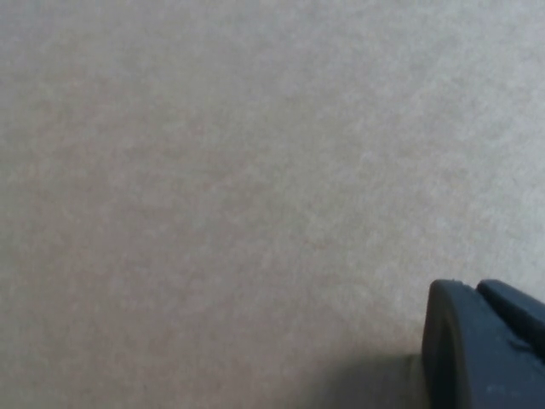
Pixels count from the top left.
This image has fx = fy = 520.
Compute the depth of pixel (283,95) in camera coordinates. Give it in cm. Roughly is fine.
15 centimetres.
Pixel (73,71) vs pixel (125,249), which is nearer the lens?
Pixel (125,249).
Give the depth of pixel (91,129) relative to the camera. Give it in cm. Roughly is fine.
14 centimetres.
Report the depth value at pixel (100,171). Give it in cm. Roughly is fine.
13 centimetres.
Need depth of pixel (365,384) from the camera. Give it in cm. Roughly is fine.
10 centimetres.
